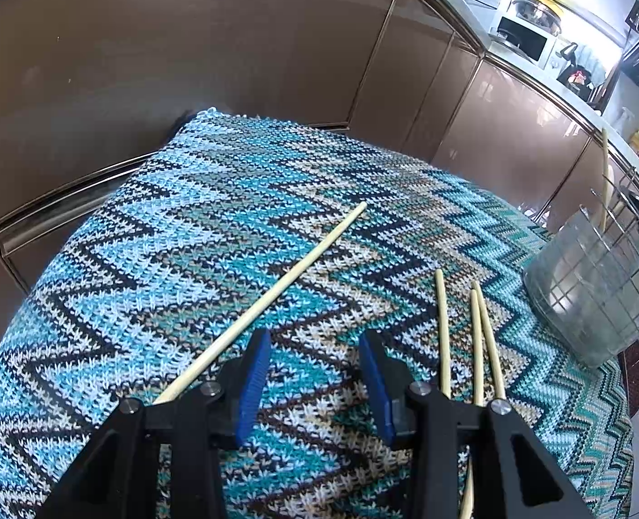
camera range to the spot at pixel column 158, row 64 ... 183 millimeters
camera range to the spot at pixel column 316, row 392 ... 112 millimeters
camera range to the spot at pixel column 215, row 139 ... 230 millimeters
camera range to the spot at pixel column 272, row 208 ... 183 millimeters
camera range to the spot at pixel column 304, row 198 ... 199 millimeters
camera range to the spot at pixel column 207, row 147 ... 221 millimeters
